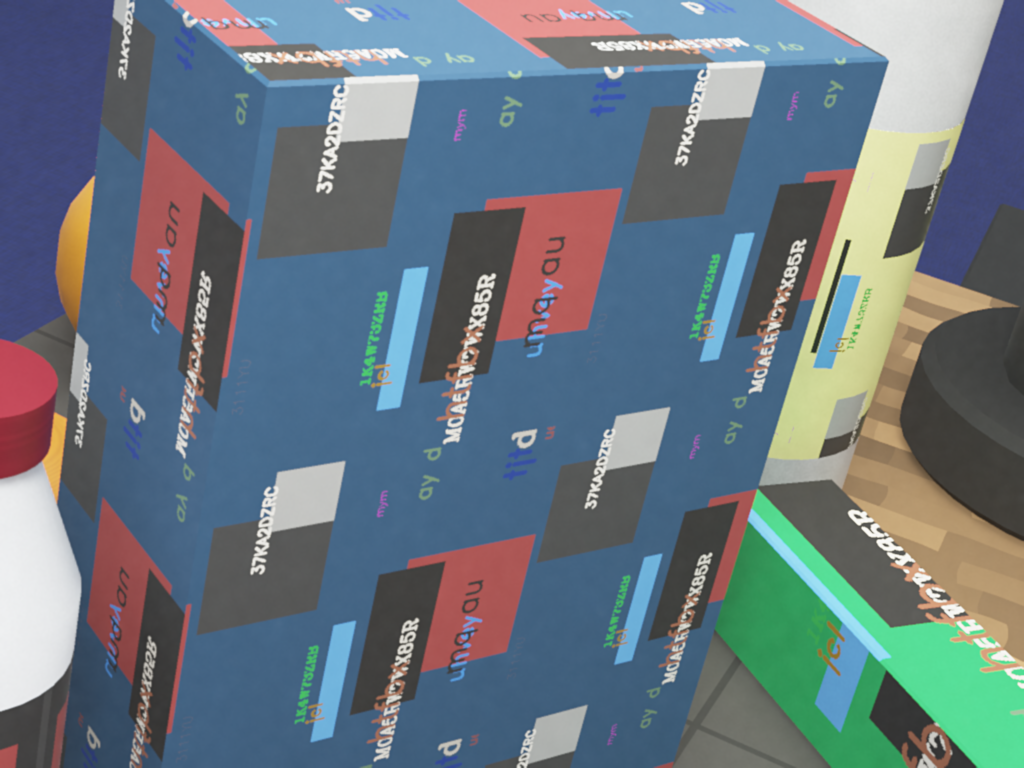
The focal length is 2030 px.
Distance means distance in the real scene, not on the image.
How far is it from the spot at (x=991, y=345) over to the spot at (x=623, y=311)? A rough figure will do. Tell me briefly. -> Approximately 36 centimetres.
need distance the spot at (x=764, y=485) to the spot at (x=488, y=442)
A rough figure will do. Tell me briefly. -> approx 20 centimetres
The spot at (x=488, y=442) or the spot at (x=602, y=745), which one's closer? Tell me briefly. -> Looks like the spot at (x=488, y=442).
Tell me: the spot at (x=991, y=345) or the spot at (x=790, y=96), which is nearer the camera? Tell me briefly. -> The spot at (x=790, y=96), I think.
